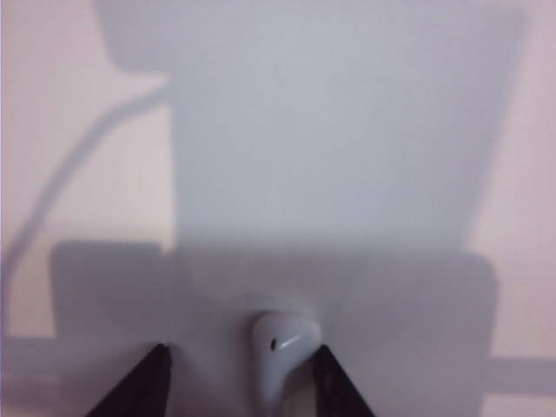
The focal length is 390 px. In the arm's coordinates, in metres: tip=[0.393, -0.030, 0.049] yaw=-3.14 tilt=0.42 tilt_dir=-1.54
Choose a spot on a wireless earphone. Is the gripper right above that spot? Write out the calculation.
Wireless earphone: pixel (282, 348)
Spot straight below the gripper: (247, 354)
Offset right in the picture ≈ 0.009 m
Offset up in the picture ≈ 0.004 m
Picture right, in the arm's axes = (cos(yaw), sin(yaw)) = (cos(-3.14), sin(-3.14)) = (-1.000, -0.002)
Picture up, in the arm's axes = (-sin(yaw), cos(yaw)) = (0.002, -1.000)
Move = offset right · picture right + offset up · picture up = 0.009 · (-1.000, -0.002) + 0.004 · (0.002, -1.000) = (-0.009, -0.004) m
Goal = tip + move = (0.393, -0.030) + (-0.009, -0.004) = (0.384, -0.034) m
Distance to move = √((-0.009)² + (-0.004)²) = 0.010 m
Lined up (within 0.02 m)? 0.010 < 0.02, so yes
